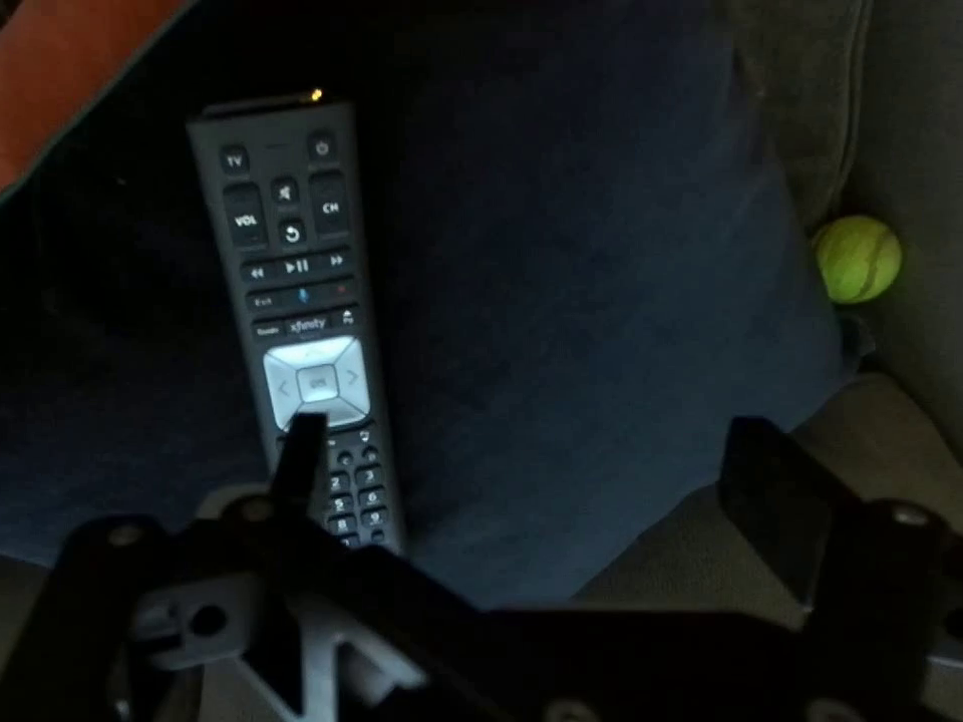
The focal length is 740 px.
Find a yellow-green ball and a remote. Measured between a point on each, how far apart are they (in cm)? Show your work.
Yellow-green ball: pixel (857, 244), depth ~ 50.4 cm
Remote: pixel (273, 146), depth ~ 22.8 cm
Gap in the image plane ~ 35.8 cm
Depth gap = 50.4 - 22.8 = 27.6 cm
Distance = sqrt(gap in the image plane**2 + depth gap**2) = sqrt(35.8**2 + 27.6**2) = 45.2 cm
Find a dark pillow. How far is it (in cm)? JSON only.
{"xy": [23, 404], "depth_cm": 27.1}
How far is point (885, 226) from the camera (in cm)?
50.2
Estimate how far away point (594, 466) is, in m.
0.332
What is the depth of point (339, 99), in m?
0.230
